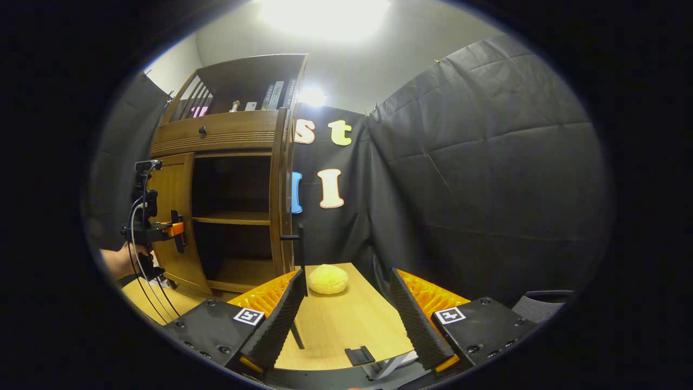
- Measure the straight-line distance from the spot at pixel (371, 83) to the spot at pixel (458, 175). Measure in centimetres. Leave out the unit.
= 150.7
- How much distance separates the camera from the spot at pixel (274, 236) in centimetres? Leave out the unit.
= 20.1
- Out of the spot at pixel (329, 308) and the spot at pixel (371, 83), which is closer in?
= spot at pixel (329, 308)
- which one is more distant the spot at pixel (400, 244) or the spot at pixel (317, 170)
= spot at pixel (317, 170)
